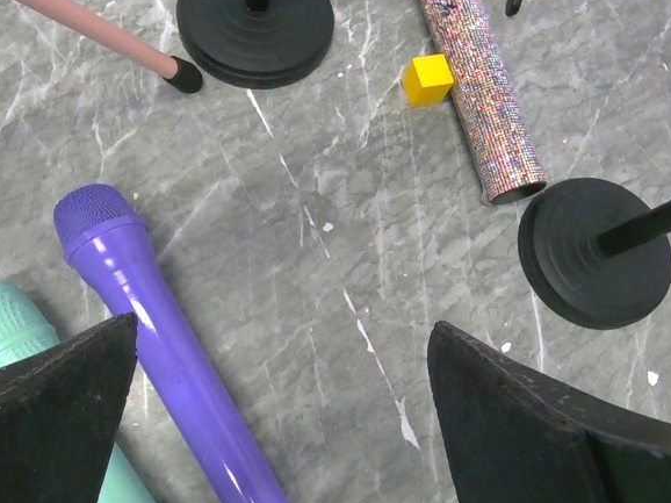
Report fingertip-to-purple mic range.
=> 6.4 inches
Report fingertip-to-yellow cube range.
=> 10.5 inches
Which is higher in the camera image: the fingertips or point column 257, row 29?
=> point column 257, row 29
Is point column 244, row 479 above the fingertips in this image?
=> no
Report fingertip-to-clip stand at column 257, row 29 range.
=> 11.0 inches
